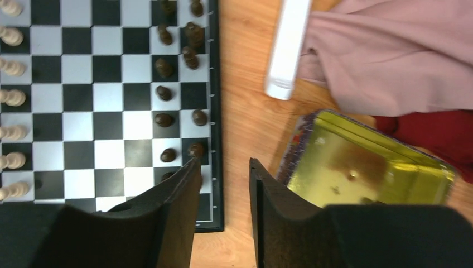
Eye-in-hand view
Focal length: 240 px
> For the next grasp on the shiny yellow tin near column 348, row 166, shift left or shift right?
right
> I need the approach-axis distance from the fingertips to the dark pawn near column 189, row 55. Measure in inches.
5.1
> Could you estimate how far the board near column 94, row 143 is from the fingertips of the gripper (inches)?
7.3
